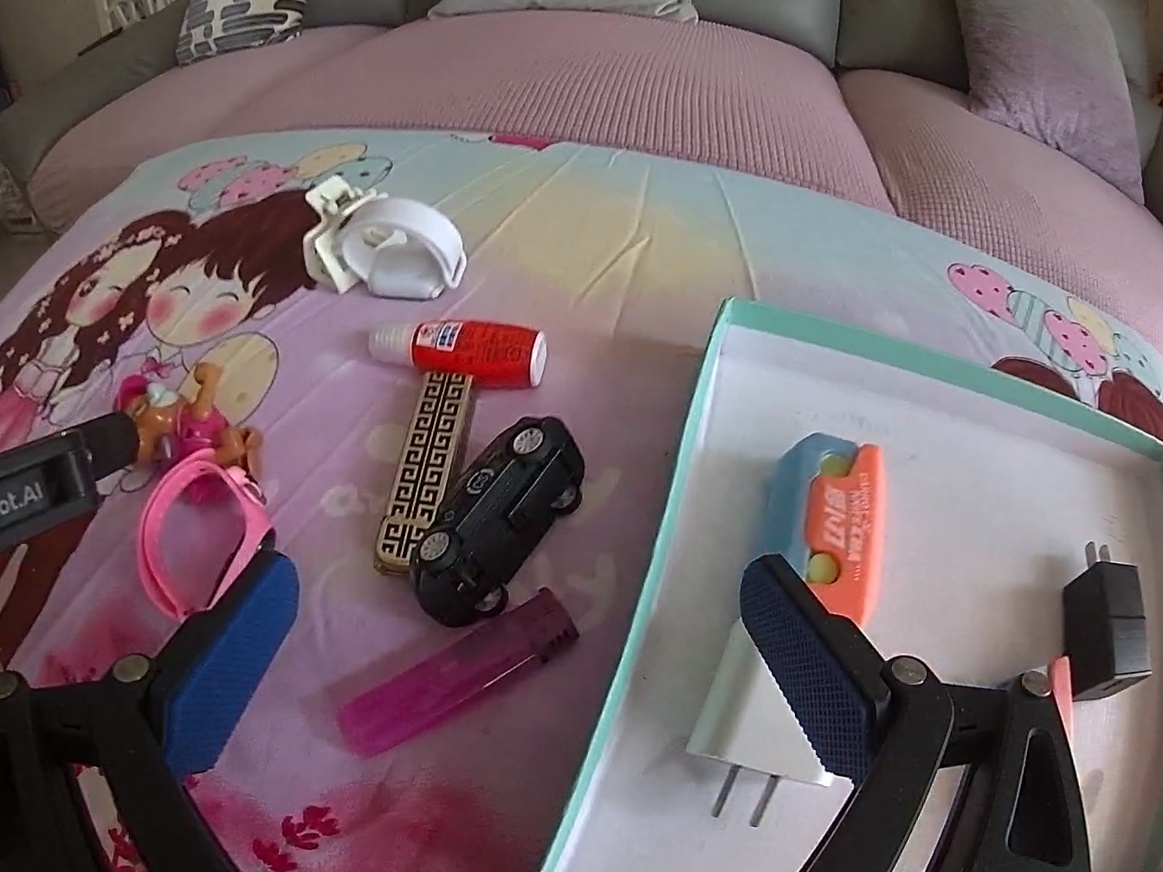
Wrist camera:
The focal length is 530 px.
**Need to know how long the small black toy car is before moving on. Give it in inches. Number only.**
2.9

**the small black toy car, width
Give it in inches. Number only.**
1.3

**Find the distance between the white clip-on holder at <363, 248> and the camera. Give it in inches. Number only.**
9.8

